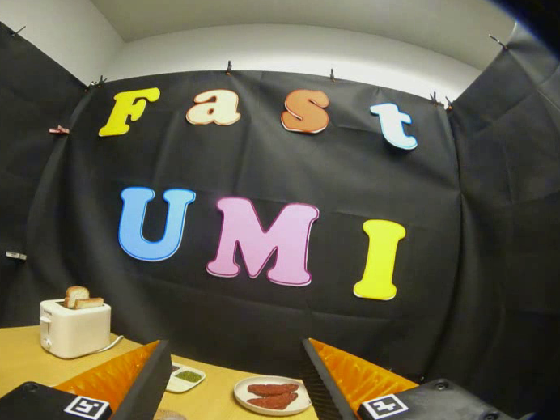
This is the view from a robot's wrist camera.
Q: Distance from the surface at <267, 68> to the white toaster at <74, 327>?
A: Just about 139.1 cm.
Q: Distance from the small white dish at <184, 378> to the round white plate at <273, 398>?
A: Just about 20.4 cm.
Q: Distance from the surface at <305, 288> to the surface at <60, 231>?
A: Just about 107.6 cm.
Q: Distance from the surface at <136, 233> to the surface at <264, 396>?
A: Just about 74.6 cm.
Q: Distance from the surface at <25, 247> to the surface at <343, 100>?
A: Just about 163.4 cm.
